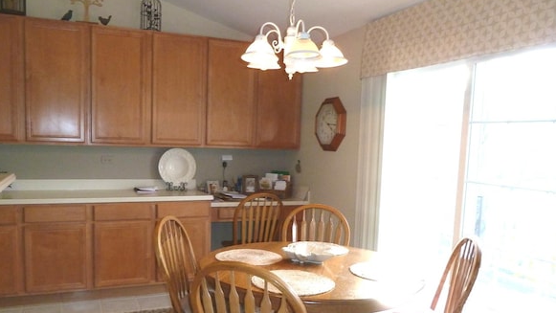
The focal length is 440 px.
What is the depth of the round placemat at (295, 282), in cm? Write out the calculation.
Edges: (252, 277), (334, 287)
True size ≈ 37.2 cm
Size in pixels = √((334 − 252)² + (287 − 277)²) = 83 px
Distance from the camera = focal length × true size ÷ size in pixels = 440 × 37.2 ÷ 83 = 197.2 cm
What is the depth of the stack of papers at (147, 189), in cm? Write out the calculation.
Edges: (133, 189), (158, 189)
True size ≈ 22.9 cm
Size in pixels = 158 − 133 = 25 px
Distance from the camera = focal length × true size ÷ size in pixels = 440 × 22.9 ÷ 25 = 403.0 cm
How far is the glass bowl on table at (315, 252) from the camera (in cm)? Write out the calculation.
Edges: (282, 250), (348, 252)
True size ≈ 37.0 cm
Size in pixels = √((348 − 282)² + (252 − 250)²) = 66 px
Distance from the camera = focal length × true size ÷ size in pixels = 440 × 37.0 ÷ 66 = 246.7 cm
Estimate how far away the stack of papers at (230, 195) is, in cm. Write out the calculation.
Edges: (215, 194), (246, 196)
True size ≈ 30.0 cm
Size in pixels = √((246 − 215)² + (196 − 194)²) = 31 px
Distance from the camera = focal length × true size ÷ size in pixels = 440 × 30.0 ÷ 31 = 425.8 cm
